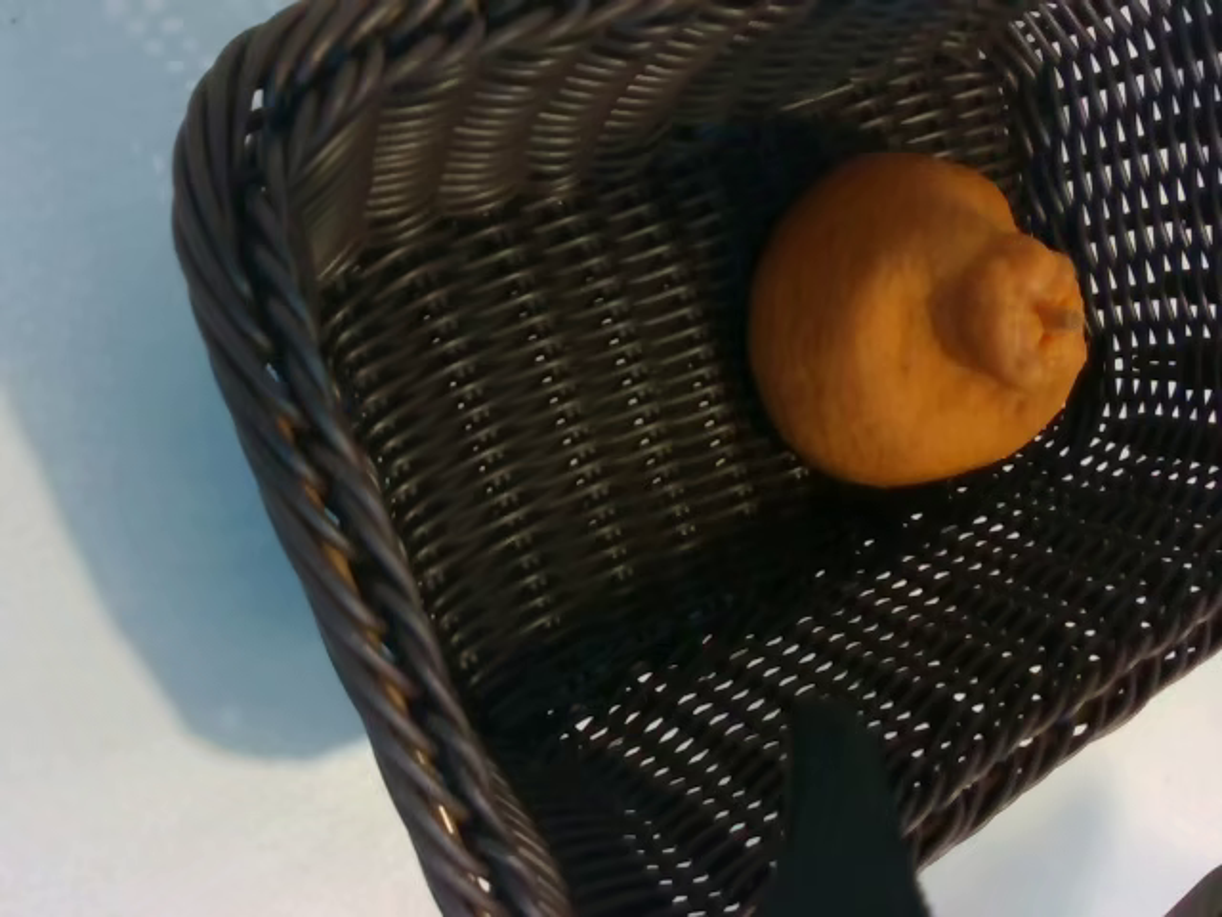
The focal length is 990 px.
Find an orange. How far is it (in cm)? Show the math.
Pixel: (915, 318)
Edges: (789, 214), (1025, 445)
Span in the image = √((1025 − 789)² + (445 − 214)²) = 330 px
True span ≈ 6.4 cm
Depth = focal length × true span ÷ span in the image = 990 × 6.4 ÷ 330 = 19.2 cm
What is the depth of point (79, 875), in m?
0.167
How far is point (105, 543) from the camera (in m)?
0.163
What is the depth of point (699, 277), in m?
0.192
